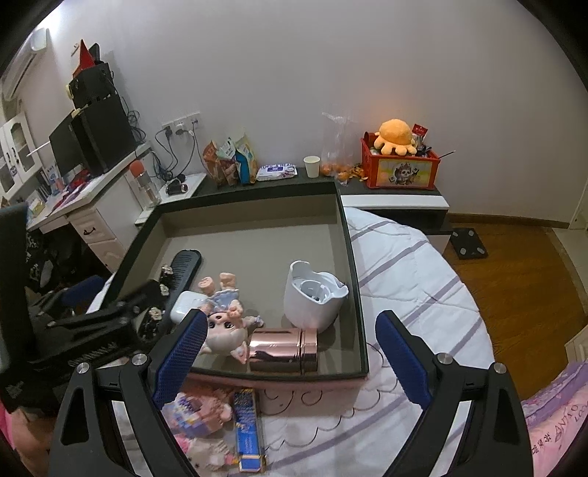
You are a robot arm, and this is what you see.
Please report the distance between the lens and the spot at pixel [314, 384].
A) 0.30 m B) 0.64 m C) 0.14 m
C) 0.14 m
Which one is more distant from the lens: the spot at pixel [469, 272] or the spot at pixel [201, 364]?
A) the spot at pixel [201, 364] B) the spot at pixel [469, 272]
B) the spot at pixel [469, 272]
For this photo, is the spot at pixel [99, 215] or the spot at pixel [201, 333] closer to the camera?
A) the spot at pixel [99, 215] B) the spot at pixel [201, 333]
B) the spot at pixel [201, 333]
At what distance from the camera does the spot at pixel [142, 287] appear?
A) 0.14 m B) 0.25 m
A) 0.14 m
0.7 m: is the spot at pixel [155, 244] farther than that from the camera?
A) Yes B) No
B) No
